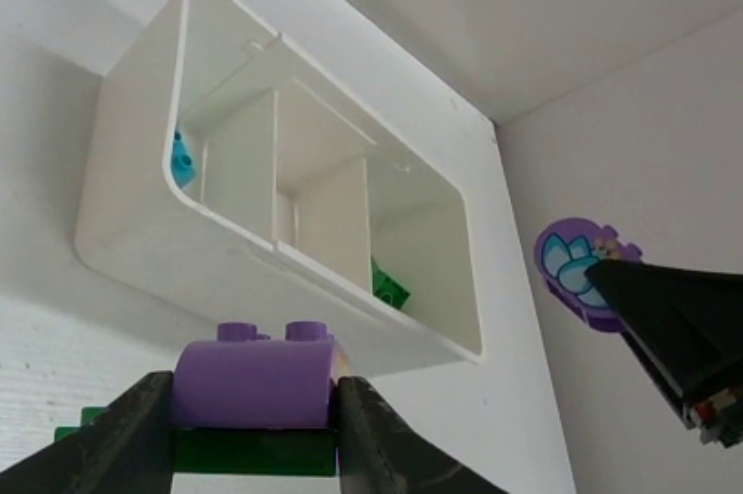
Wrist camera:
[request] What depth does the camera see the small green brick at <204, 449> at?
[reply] Roughly 0.144 metres.
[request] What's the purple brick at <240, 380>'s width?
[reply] Roughly 0.032 metres.
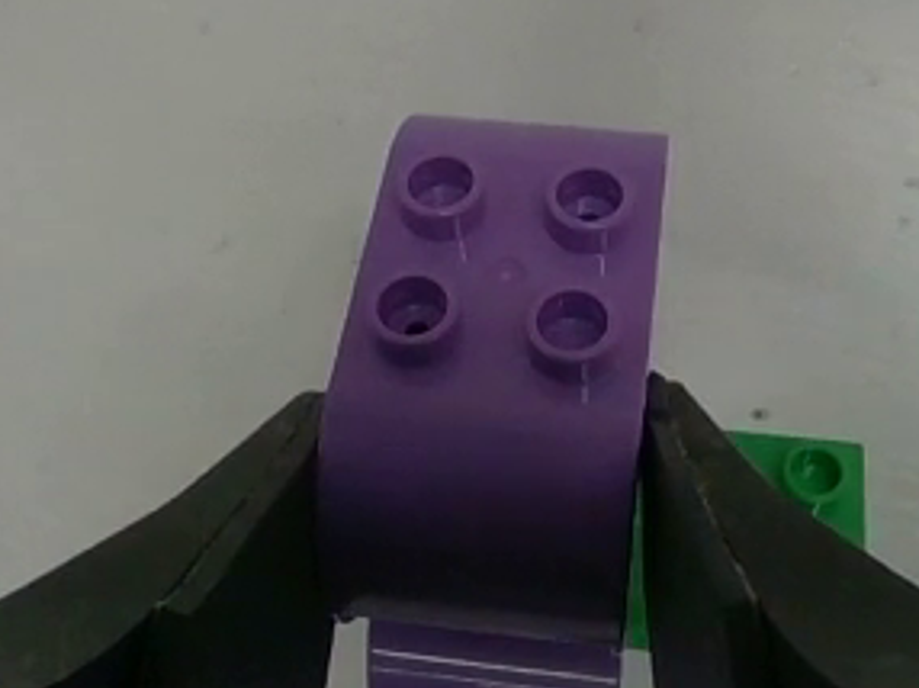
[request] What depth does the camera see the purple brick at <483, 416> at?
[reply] Roughly 0.127 metres.
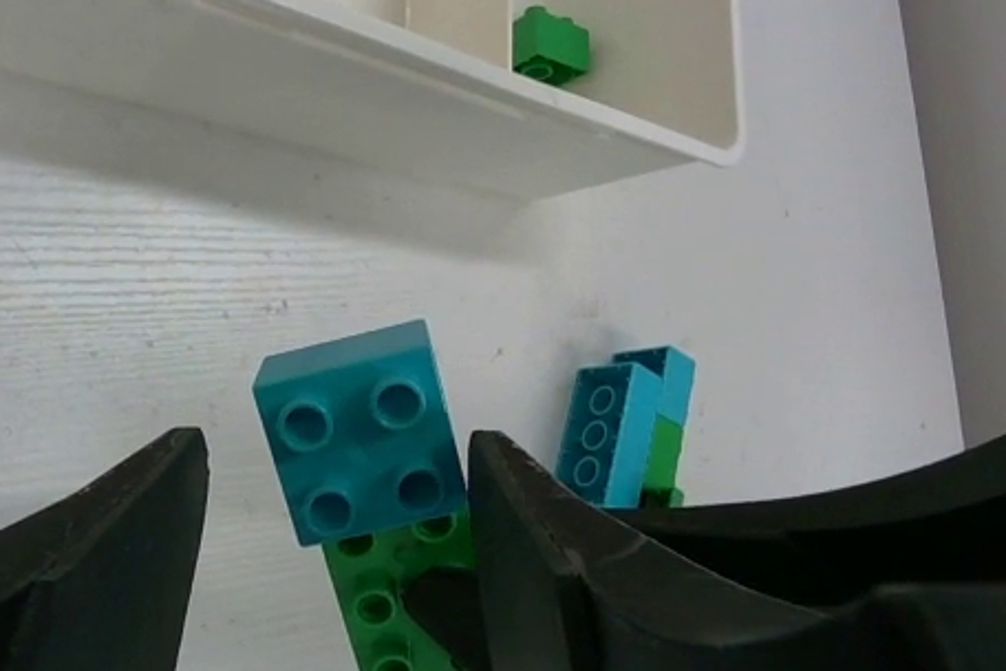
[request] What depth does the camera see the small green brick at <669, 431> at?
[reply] Roughly 0.369 metres.
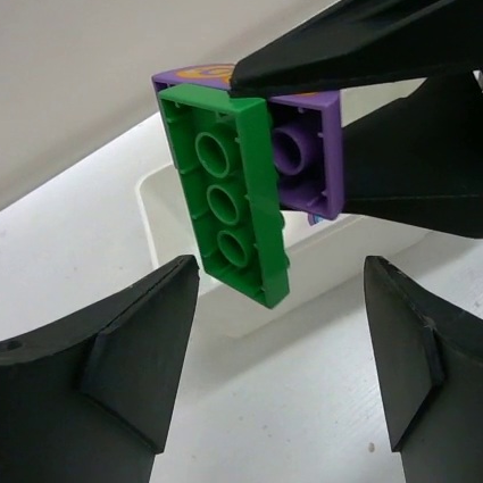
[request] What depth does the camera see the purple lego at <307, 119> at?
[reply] Roughly 0.112 metres.
